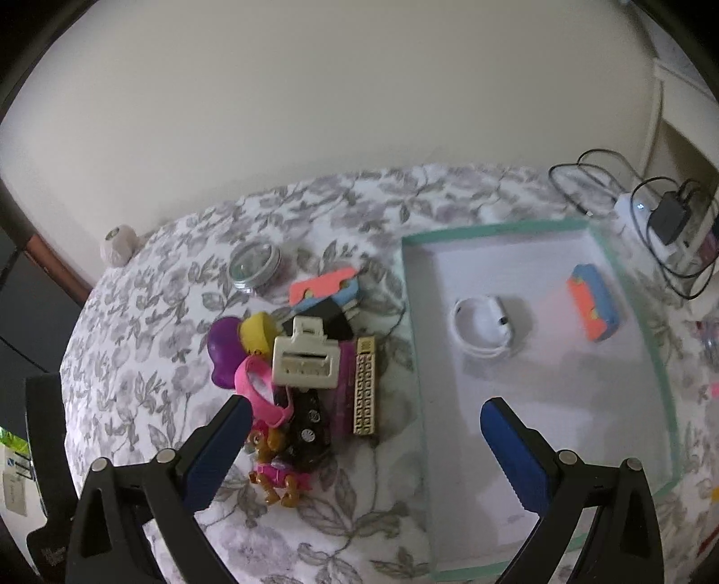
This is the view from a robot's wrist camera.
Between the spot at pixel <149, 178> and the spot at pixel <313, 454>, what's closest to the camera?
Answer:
The spot at pixel <313, 454>
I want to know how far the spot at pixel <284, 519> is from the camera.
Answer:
17.5 cm
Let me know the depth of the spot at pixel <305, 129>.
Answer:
36.6 cm
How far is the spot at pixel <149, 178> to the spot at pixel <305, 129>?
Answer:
41.4 cm
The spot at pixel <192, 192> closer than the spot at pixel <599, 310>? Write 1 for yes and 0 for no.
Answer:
0
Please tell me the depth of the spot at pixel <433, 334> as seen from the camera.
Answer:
23.2 cm
